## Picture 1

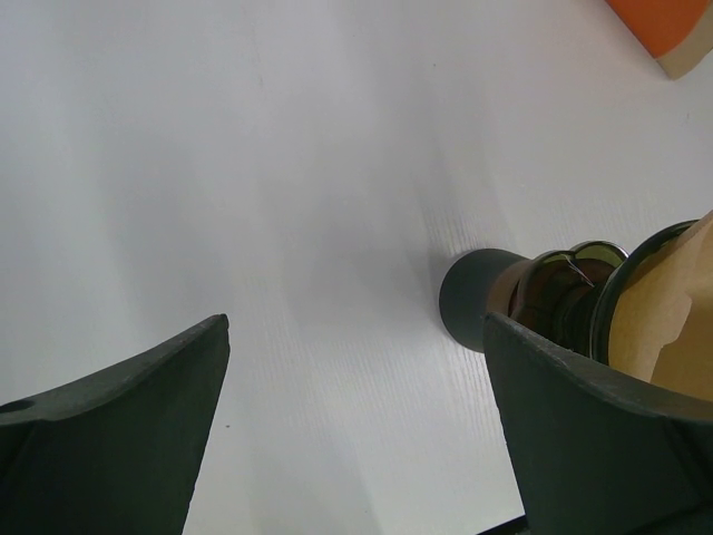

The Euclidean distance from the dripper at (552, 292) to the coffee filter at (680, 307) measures 0.081 m.
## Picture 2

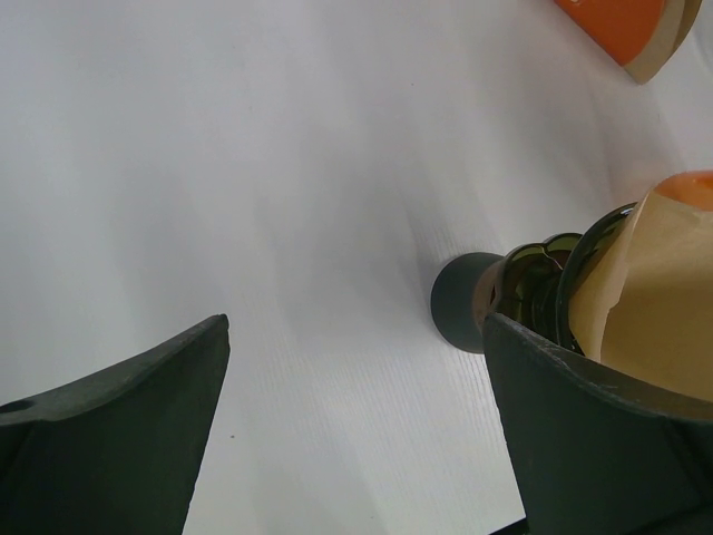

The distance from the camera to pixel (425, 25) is 0.402 m.
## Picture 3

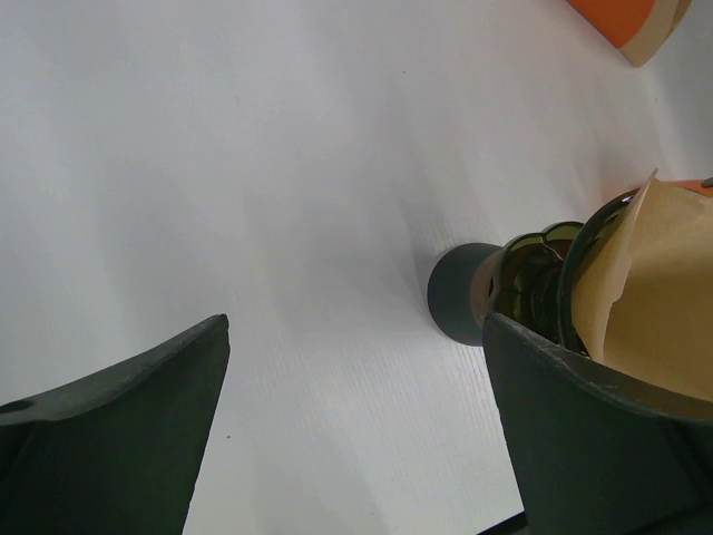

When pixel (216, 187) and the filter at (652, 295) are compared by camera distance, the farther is pixel (216, 187).
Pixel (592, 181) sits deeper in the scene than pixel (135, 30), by 0.061 m.
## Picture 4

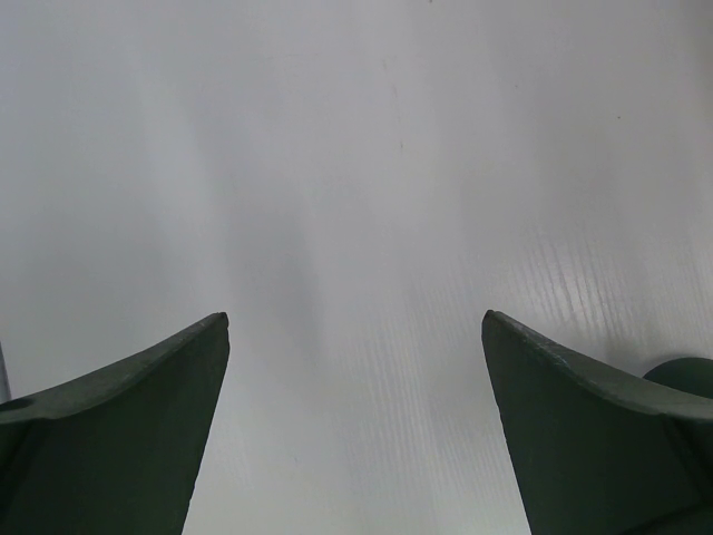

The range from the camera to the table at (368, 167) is 0.292 m.
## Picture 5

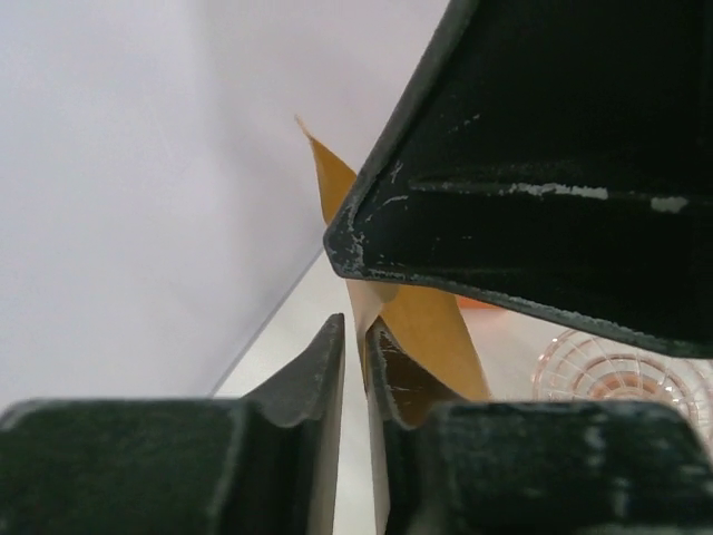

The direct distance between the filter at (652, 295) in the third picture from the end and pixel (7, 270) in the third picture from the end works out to 0.427 m.
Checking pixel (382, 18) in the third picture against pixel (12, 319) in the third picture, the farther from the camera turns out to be pixel (382, 18) in the third picture.
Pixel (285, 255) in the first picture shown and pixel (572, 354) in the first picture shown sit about 0.274 m from each other.
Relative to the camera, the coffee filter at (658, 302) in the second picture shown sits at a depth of 0.209 m.
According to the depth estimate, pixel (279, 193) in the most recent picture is 0.669 m from the camera.
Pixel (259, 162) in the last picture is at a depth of 0.625 m.
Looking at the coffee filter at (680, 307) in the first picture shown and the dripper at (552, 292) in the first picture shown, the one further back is the dripper.
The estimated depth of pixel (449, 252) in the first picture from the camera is 0.374 m.
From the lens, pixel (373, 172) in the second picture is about 0.386 m away.
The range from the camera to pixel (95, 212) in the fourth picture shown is 0.295 m.
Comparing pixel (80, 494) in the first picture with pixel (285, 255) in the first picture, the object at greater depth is pixel (285, 255) in the first picture.
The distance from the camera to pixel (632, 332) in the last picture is 0.070 m.
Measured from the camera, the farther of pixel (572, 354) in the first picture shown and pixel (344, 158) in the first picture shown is pixel (344, 158) in the first picture shown.
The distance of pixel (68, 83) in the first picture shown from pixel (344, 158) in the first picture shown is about 0.213 m.
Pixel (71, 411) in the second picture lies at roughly 0.071 m from the camera.
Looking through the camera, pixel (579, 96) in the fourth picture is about 0.291 m away.
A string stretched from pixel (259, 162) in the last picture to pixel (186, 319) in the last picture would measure 0.270 m.
